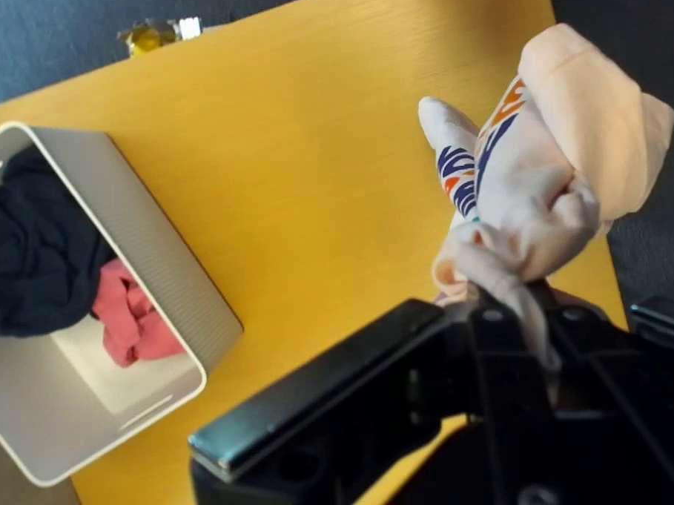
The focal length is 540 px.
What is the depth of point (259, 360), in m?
0.836
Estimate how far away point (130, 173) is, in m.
0.765
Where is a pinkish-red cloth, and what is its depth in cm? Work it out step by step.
Location: (133, 319)
Endpoints: (99, 281), (152, 360)
Span in the image = sqrt((152 - 99)^2 + (360 - 281)^2) = 95 px
Physical span ≈ 12.8 cm
Distance = focal length * physical span / span in the image = 540 * 12.8 / 95 = 72.8 cm
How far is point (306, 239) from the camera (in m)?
0.792
